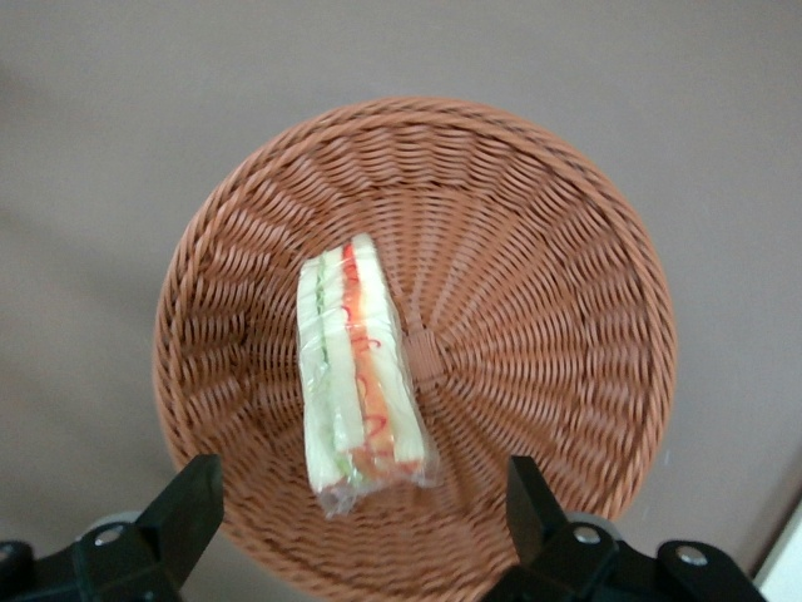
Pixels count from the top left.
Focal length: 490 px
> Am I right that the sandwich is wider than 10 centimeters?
no
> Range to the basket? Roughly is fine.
Somewhere near 31 centimeters.
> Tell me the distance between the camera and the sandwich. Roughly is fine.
I'd say 22 centimeters.
